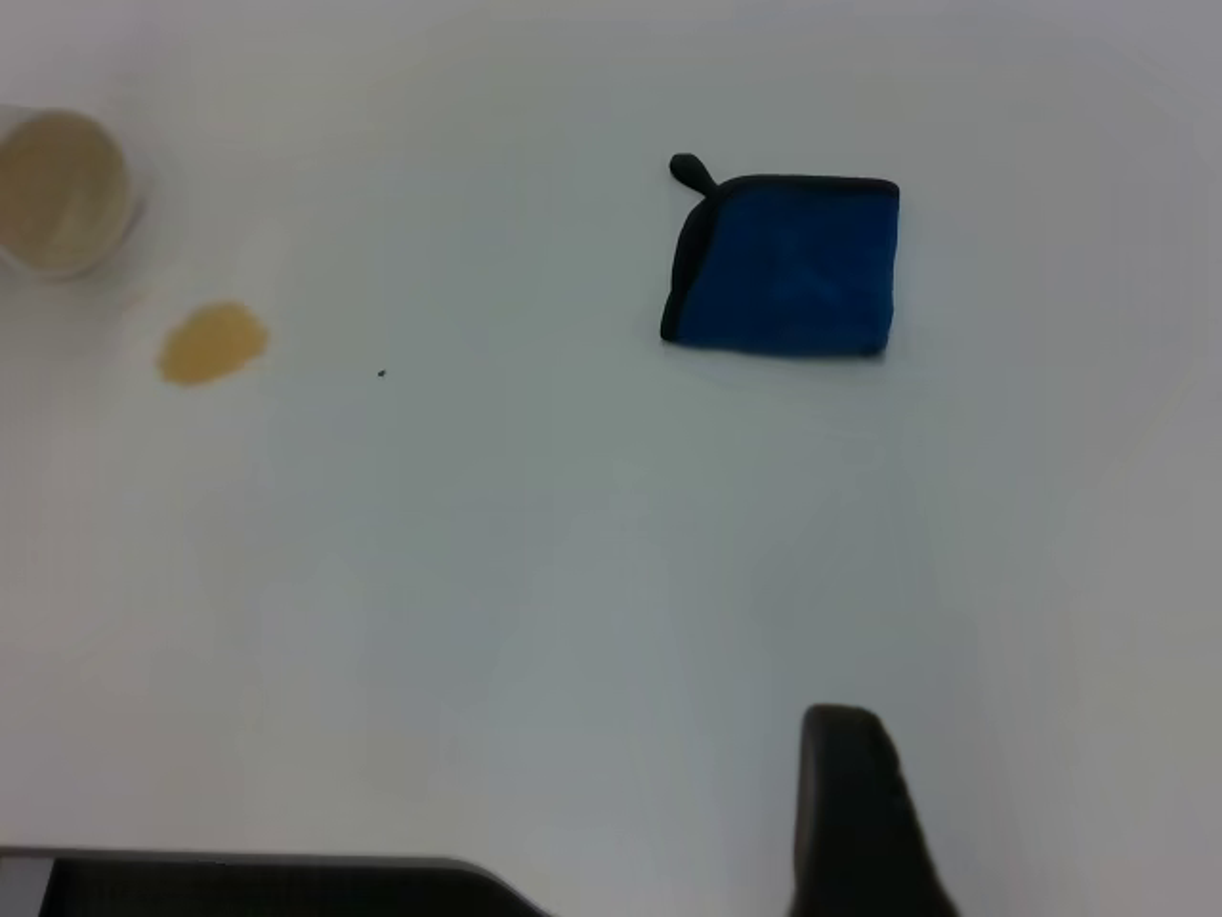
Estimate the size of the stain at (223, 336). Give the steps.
True span: about 5.7 cm
Edge pixels: (167, 379), (254, 313)
Apparent span = sqrt((254 - 167)^2 + (379 - 313)^2) = 109 px
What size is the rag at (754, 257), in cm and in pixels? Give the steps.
True span: about 11.2 cm
Edge pixels: (676, 250), (893, 270)
Apparent span = sqrt((893 - 676)^2 + (270 - 250)^2) = 218 px
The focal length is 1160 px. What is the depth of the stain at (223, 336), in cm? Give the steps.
Distance from the camera = focal length * true span / apparent span = 1160 * 5.7 / 109 = 60.7 cm
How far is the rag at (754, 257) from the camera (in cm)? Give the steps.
Distance from the camera = focal length * true span / apparent span = 1160 * 11.2 / 218 = 59.6 cm
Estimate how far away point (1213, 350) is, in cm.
57.2
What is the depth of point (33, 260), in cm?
63.1
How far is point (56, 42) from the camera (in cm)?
76.0
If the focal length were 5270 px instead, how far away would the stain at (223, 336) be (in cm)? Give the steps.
Distance from the camera = focal length * true span / apparent span = 5270 * 5.7 / 109 = 275.6 cm
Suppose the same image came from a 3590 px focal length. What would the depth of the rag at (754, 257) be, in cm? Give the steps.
Distance from the camera = focal length * true span / apparent span = 3590 * 11.2 / 218 = 184.4 cm
